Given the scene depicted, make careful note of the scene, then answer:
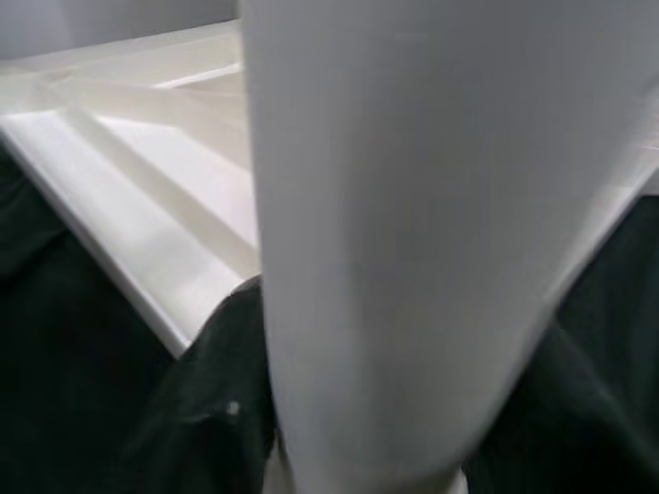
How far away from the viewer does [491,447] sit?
0.061 meters

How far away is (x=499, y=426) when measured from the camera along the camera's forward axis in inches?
2.37

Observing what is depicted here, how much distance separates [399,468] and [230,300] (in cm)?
3.7

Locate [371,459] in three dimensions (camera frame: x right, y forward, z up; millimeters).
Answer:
(6, 60, -32)

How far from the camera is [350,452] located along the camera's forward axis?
0.060m

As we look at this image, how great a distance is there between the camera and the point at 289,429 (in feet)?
0.210

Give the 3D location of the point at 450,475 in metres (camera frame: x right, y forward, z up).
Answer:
(0.018, 0.062, -0.036)

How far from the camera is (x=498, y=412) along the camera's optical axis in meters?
0.060

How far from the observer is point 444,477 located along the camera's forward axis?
0.062m

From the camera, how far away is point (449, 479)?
62 mm

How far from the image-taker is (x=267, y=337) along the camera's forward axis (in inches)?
2.56

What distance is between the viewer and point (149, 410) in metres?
0.057

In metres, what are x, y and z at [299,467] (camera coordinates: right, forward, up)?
(-0.005, 0.065, -0.036)
